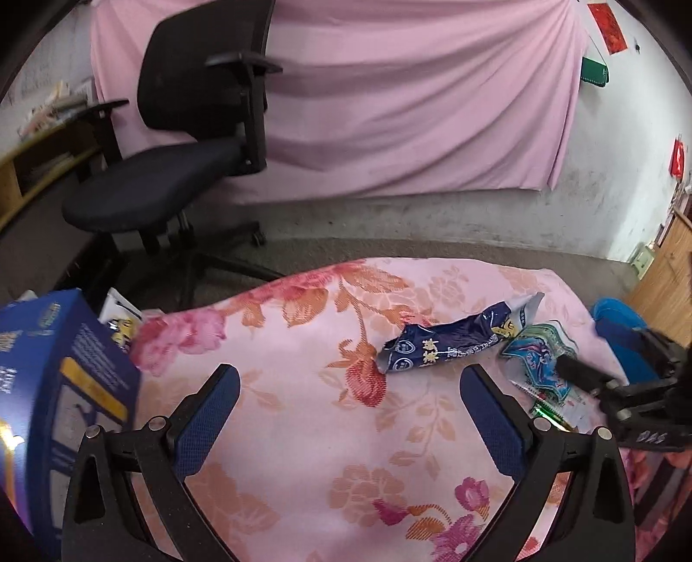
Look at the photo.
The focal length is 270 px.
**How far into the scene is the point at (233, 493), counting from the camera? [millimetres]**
85 millimetres

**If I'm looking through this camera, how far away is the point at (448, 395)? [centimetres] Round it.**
15 centimetres

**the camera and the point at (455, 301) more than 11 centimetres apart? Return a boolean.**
true

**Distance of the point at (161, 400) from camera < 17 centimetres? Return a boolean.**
true

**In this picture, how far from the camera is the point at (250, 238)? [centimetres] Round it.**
100 centimetres

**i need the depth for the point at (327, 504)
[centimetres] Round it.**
9 centimetres

